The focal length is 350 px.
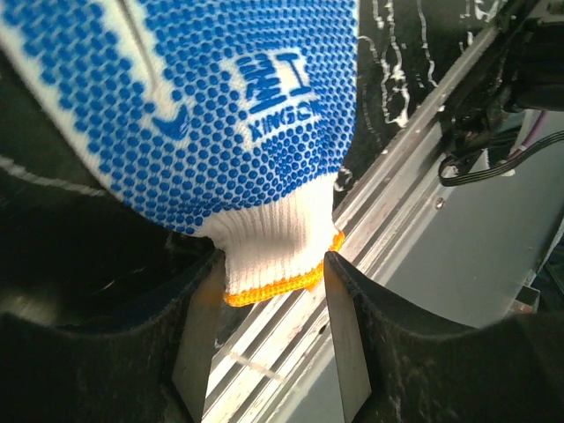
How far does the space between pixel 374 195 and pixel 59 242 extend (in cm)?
17.0

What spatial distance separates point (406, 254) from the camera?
0.27m

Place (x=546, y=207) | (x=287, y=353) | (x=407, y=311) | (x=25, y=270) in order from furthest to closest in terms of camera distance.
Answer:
(x=546, y=207)
(x=287, y=353)
(x=25, y=270)
(x=407, y=311)

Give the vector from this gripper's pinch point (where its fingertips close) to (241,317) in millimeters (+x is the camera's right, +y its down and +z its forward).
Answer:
(-16, 34, 25)

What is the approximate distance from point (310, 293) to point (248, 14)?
14.8cm

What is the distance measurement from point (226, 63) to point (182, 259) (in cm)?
7.7

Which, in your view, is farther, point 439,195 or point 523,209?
point 523,209

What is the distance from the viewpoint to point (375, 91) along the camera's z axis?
0.18 m

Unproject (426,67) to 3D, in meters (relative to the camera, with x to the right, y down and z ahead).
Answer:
(0.092, -0.090, 0.208)

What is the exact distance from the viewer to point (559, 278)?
9.592 ft

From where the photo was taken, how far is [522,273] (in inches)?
22.16

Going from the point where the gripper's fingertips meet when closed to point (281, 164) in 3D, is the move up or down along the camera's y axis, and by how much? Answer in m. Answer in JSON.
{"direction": "up", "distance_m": 0.037}

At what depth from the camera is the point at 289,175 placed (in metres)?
0.13

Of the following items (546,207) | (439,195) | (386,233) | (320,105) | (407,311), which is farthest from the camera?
(546,207)

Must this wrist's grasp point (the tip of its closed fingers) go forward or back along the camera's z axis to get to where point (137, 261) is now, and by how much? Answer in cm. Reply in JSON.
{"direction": "back", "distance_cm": 2.1}

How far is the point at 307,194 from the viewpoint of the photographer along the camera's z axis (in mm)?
138

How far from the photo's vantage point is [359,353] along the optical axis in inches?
3.31

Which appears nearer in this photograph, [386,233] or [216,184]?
[216,184]

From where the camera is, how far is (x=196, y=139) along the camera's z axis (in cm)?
11.4

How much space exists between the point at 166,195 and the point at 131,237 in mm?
22

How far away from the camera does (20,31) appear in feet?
0.28

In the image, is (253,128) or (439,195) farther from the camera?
(439,195)

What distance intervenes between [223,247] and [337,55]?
0.09m

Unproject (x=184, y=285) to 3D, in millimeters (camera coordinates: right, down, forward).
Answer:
(-26, 21, 100)

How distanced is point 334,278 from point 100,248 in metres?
0.08

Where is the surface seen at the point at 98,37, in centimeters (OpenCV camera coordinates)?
(-4.8, -4.8, 9.2)

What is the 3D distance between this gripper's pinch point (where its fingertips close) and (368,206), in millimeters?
93
